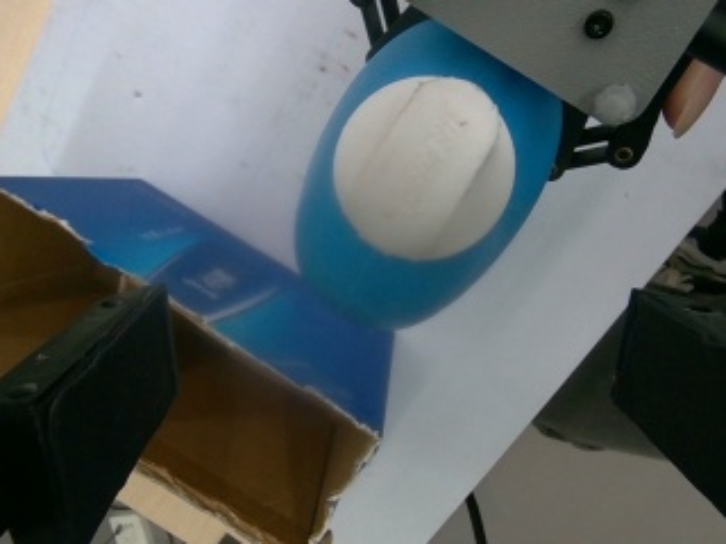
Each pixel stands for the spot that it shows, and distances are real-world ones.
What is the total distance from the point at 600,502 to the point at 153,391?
1304 mm

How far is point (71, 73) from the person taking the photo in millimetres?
382

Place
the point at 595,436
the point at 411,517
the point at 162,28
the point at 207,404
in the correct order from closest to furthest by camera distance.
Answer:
the point at 207,404, the point at 162,28, the point at 411,517, the point at 595,436

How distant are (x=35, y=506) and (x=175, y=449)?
0.26m

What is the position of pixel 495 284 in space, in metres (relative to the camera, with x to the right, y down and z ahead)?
(0.104, 0.010, 0.391)

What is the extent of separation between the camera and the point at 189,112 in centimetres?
38.2

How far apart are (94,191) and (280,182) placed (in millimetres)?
135

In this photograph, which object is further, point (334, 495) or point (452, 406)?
point (452, 406)

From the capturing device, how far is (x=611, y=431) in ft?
1.64

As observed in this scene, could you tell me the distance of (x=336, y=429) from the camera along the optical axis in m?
0.40

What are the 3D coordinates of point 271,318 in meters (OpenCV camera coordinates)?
(-0.056, 0.028, 0.295)

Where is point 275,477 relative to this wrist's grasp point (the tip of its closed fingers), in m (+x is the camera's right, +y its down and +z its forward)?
(-0.063, 0.128, 0.207)

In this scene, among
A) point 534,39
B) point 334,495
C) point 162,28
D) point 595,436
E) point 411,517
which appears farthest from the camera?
point 595,436

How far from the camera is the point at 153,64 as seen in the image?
377mm

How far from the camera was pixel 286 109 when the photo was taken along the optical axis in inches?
14.82

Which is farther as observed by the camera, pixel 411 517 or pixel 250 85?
pixel 411 517

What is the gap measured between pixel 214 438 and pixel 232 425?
0.02 m

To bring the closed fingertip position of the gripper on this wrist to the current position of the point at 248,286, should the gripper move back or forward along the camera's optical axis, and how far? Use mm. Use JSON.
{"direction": "forward", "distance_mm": 204}

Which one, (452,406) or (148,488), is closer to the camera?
(452,406)

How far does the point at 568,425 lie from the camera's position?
0.51m

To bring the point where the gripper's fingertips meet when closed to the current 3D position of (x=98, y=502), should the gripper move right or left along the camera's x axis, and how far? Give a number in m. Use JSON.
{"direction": "left", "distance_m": 0.043}

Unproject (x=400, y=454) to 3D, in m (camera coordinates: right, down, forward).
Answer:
(0.032, 0.159, 0.429)

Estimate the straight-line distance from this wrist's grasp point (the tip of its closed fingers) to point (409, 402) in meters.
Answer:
0.32

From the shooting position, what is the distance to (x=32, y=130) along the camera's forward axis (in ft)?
1.29

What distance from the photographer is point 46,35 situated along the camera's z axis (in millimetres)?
377

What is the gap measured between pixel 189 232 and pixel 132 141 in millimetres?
112

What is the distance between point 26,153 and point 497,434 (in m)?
0.46
